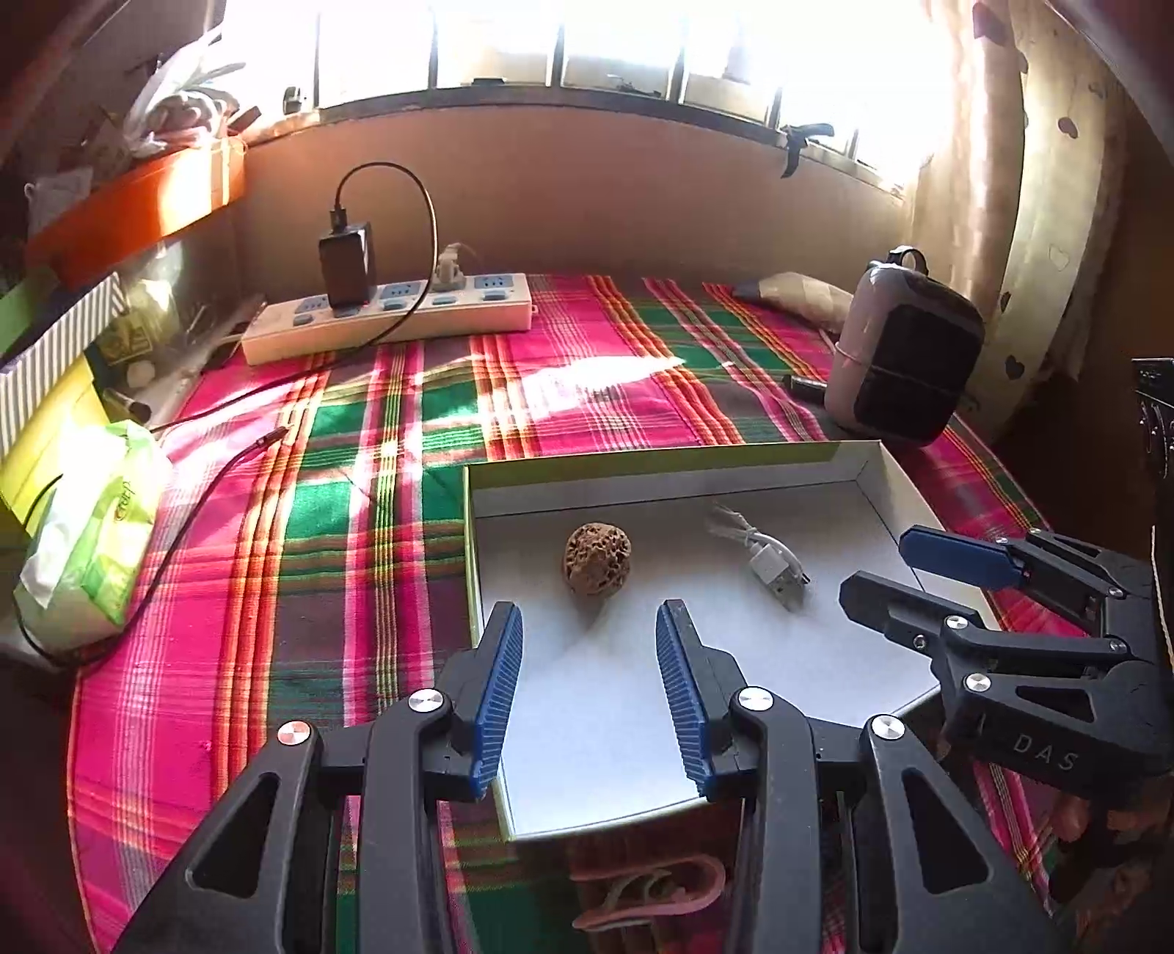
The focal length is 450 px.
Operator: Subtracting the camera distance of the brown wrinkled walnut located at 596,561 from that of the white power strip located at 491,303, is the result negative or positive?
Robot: Positive.
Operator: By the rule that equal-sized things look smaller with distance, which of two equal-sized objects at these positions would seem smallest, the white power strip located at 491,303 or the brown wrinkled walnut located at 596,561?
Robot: The white power strip.
